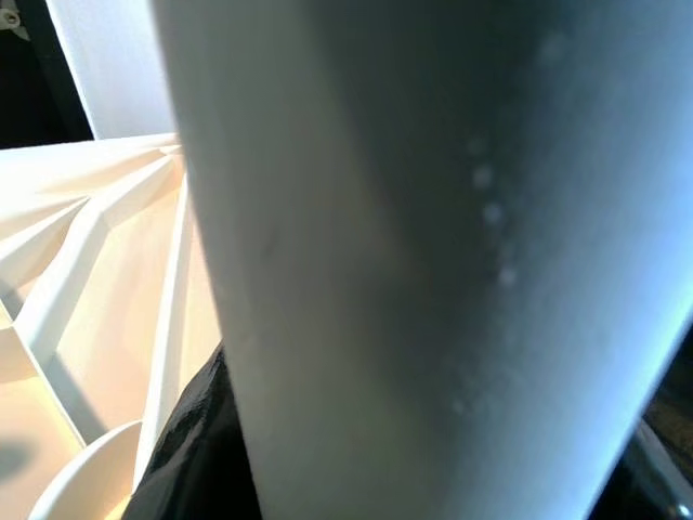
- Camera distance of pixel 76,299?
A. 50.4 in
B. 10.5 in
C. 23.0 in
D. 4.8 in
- B
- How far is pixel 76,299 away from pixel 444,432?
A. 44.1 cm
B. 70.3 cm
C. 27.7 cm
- C
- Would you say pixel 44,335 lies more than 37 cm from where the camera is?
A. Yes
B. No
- B
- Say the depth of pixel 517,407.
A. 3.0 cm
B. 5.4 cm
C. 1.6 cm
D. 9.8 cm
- B
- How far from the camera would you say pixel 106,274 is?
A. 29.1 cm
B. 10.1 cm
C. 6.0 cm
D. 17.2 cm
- A
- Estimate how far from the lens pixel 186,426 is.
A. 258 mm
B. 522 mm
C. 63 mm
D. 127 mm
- C
